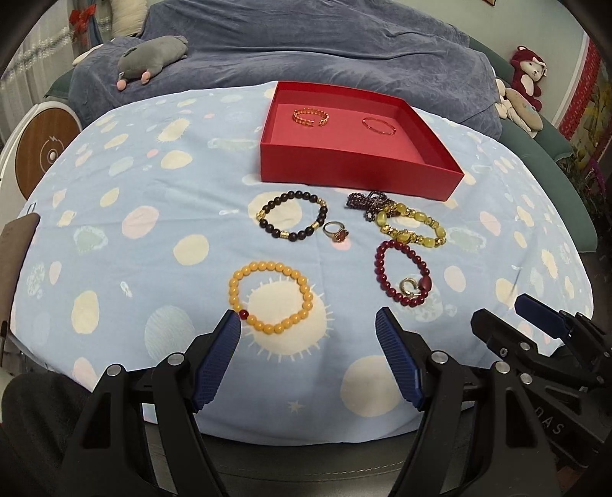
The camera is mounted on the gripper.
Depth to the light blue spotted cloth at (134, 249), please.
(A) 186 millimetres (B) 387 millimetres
(A)

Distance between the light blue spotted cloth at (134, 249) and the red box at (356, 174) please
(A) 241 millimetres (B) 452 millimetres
(A)

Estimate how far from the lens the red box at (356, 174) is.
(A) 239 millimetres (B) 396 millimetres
(A)

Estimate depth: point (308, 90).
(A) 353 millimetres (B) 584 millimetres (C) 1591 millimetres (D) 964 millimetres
(A)

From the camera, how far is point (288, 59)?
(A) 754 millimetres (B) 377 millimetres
(A)

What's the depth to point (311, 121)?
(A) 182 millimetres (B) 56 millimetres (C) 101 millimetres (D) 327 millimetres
(D)

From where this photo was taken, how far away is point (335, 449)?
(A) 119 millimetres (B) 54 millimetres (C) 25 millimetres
(A)

